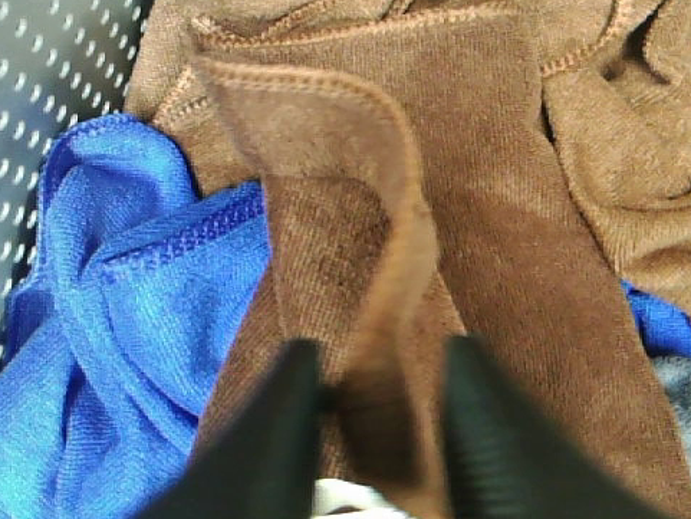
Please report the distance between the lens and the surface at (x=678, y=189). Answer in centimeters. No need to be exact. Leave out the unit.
22
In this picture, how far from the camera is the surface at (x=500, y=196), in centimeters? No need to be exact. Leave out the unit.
21
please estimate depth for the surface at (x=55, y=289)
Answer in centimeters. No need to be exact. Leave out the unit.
20
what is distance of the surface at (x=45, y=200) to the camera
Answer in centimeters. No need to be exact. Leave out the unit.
20
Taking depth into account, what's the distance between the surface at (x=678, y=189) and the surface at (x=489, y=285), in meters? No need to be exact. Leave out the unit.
0.07
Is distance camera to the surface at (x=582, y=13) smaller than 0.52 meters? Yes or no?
Yes
